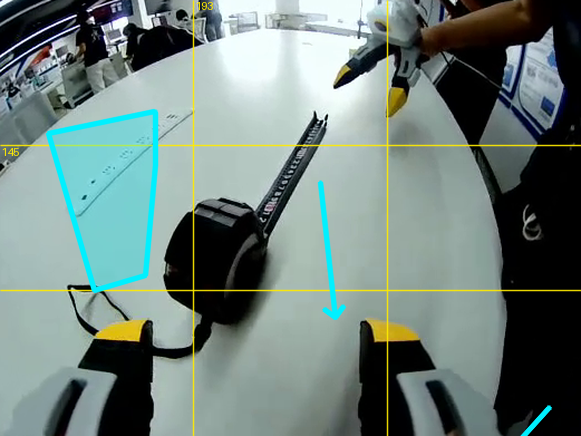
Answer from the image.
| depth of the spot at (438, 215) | 10.5 in. |
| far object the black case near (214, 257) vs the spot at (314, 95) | The spot at (314, 95). |
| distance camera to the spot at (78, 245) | 7.8 in. |
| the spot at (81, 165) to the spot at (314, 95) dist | 19.7 in. |
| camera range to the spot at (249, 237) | 6.3 in. |
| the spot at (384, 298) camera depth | 7.8 in. |
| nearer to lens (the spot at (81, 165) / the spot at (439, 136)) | The spot at (81, 165). |
